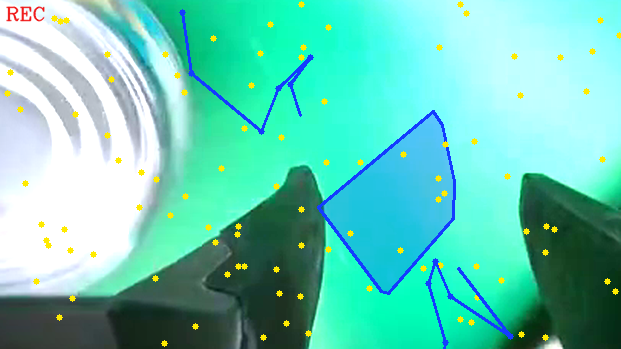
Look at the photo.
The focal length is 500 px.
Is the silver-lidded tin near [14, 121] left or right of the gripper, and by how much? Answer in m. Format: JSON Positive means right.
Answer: {"right_m": -0.084}
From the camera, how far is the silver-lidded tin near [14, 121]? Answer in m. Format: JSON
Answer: {"estimate_m": 0.098}
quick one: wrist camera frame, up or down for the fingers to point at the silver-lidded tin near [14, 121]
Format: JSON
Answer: {"estimate": "up"}
